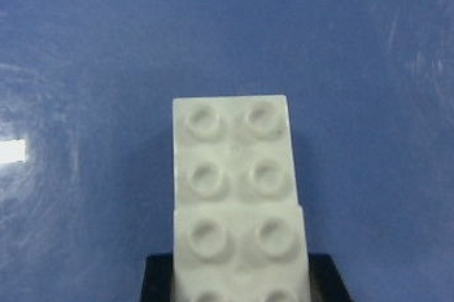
Input: The distance from the gripper fingertips to the block at (241, 285) is what? (in centimetres) Answer in JSON.
Output: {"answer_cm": 2.1}
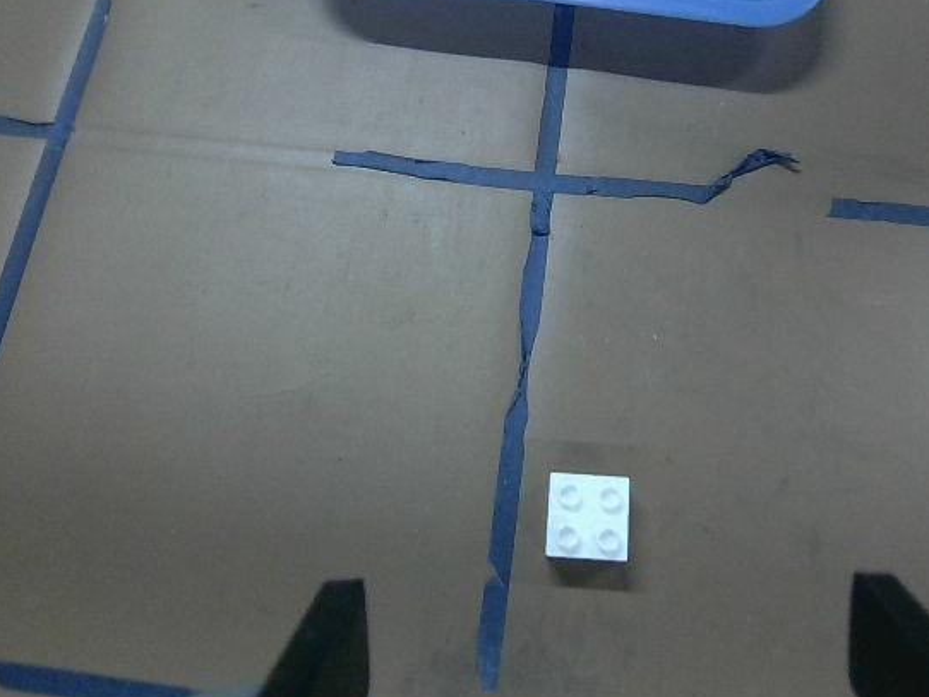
Input: The distance from the gripper fingertips to the block at (588, 506) is what? (in centimetres) Answer in JSON.
Output: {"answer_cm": 15.0}
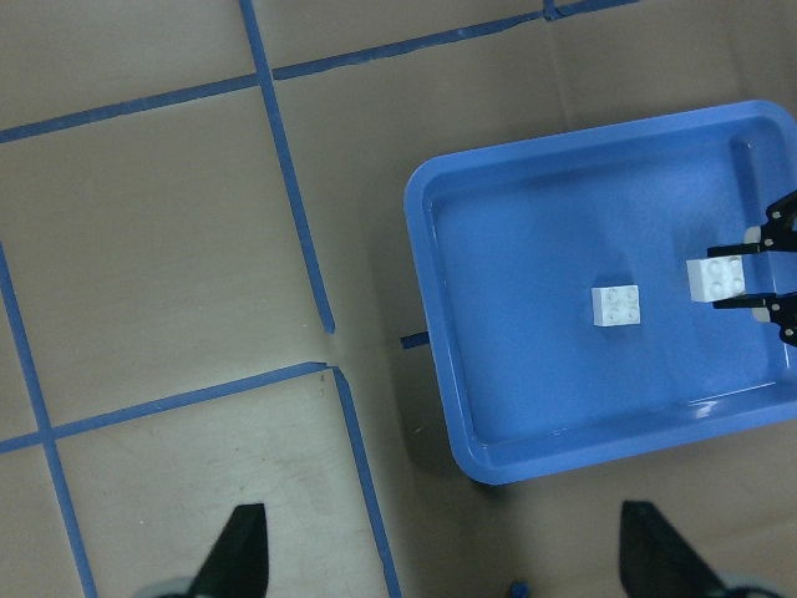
Input: The distance from the gripper fingertips to the block at (615, 304) is what? (in centimetres) Answer in JSON.
Output: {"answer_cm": 35.9}
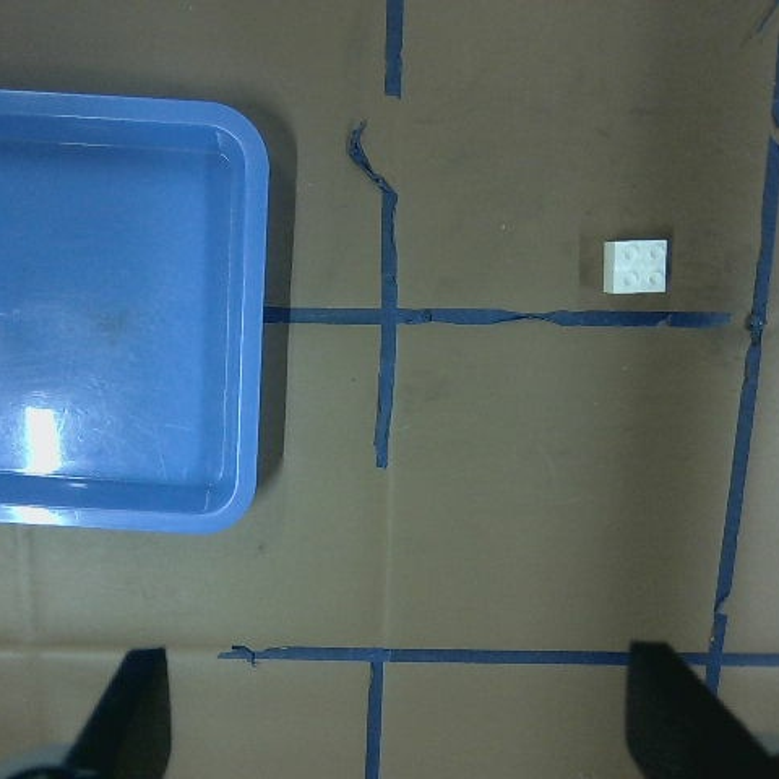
Input: The distance from the gripper fingertips to the block at (635, 263) is what? (in centimetres) Answer in JSON.
Output: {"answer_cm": 36.7}
